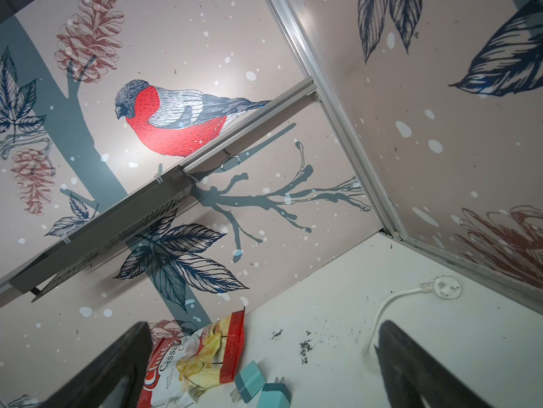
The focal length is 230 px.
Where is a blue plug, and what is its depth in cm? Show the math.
Position in the image: (275, 394)
Opposite edges: (260, 393), (290, 393)
Span in the image = 290 - 260 = 30 px
Real span: about 4.5 cm
Depth = focal length * real span / span in the image = 230 * 4.5 / 30 = 34.5 cm
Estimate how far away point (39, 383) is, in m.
0.663
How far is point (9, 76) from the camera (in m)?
0.597
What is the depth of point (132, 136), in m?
0.622
